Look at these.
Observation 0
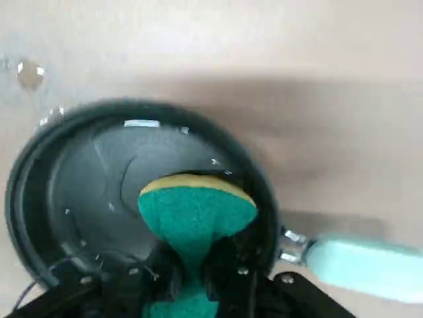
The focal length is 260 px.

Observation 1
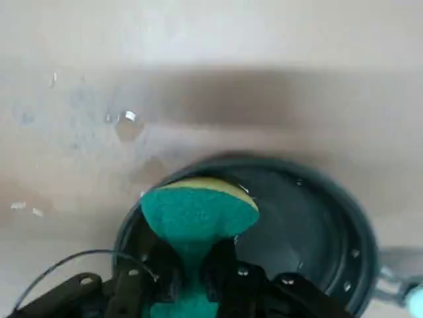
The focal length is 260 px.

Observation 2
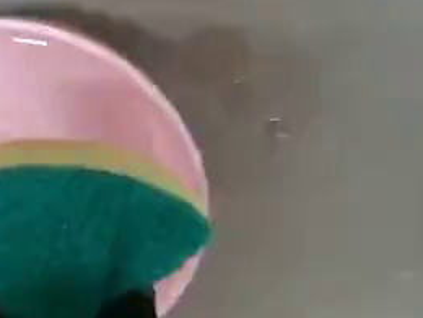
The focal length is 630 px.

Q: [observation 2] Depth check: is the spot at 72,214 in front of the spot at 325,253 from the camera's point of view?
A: yes
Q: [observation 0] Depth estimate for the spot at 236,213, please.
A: Roughly 12.9cm.
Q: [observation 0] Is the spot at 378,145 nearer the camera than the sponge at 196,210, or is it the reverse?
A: The sponge at 196,210 is nearer.
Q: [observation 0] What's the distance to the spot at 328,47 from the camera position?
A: Roughly 14.0cm.
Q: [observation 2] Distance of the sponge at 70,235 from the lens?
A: Close to 12.4cm.
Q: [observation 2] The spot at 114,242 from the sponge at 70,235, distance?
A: Around 0.9cm, point to point.
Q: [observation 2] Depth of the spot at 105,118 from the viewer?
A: The camera is 23.8cm from the spot at 105,118.
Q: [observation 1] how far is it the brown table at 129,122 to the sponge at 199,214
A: approx 7.3cm
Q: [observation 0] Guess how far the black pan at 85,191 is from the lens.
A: That's 17.2cm.
